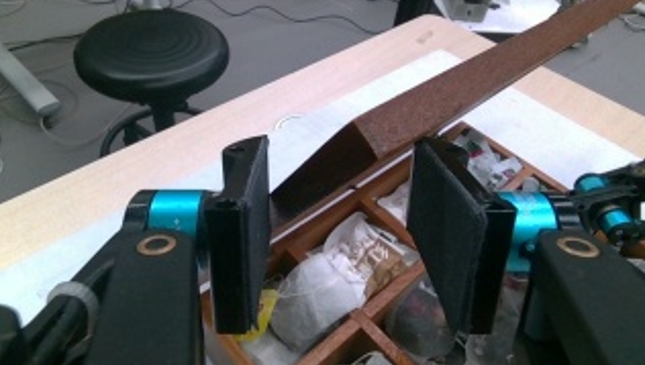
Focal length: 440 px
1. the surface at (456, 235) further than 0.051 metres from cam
Yes
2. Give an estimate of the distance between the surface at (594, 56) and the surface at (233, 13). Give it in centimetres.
158.2 centimetres
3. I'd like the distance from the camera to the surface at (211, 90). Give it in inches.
58.4 inches
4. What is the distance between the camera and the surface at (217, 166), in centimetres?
37.8 centimetres
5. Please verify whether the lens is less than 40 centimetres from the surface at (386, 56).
No
